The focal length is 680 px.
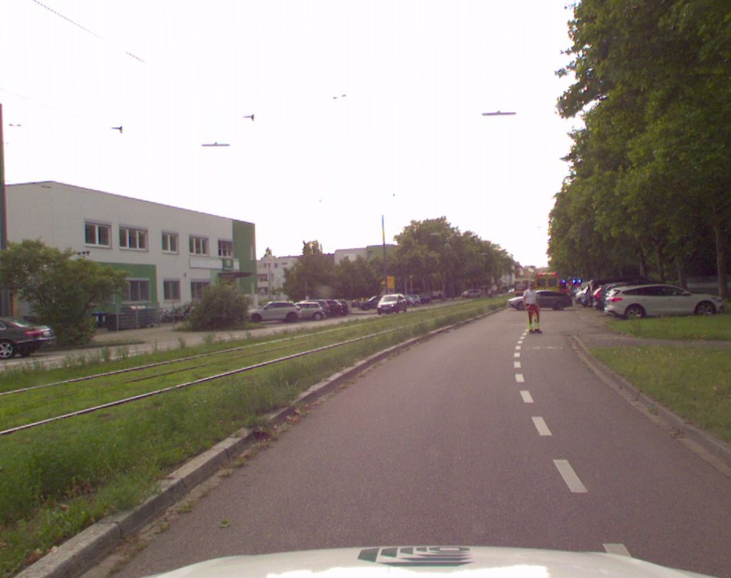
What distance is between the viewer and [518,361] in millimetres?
13589

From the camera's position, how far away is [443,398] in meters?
9.38

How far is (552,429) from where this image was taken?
7.24 meters

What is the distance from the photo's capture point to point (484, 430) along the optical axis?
7292 millimetres

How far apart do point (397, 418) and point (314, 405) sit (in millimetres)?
1565

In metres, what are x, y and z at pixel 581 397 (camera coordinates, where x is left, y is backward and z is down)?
(-2.91, -8.94, 1.44)

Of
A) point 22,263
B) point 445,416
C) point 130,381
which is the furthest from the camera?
point 22,263

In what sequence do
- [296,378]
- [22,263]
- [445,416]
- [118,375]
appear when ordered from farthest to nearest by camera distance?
[22,263] → [118,375] → [296,378] → [445,416]

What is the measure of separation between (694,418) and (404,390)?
175 inches

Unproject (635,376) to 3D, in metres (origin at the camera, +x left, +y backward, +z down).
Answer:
(-4.02, -9.89, 1.27)

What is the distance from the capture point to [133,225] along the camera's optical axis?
51.2m

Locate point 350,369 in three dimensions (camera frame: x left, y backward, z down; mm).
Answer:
(234, -12600, 1456)

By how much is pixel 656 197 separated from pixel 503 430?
2187cm

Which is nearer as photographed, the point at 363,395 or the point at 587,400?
the point at 587,400

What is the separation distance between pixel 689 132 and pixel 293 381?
71.0 feet

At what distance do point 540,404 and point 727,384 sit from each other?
8.03 ft

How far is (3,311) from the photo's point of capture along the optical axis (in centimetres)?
3271

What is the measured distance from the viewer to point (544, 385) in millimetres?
10246

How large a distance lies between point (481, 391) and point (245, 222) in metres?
61.0

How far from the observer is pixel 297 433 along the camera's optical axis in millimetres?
7376

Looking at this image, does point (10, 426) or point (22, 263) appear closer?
point (10, 426)

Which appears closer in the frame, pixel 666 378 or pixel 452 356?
pixel 666 378

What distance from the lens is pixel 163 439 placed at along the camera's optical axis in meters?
6.92
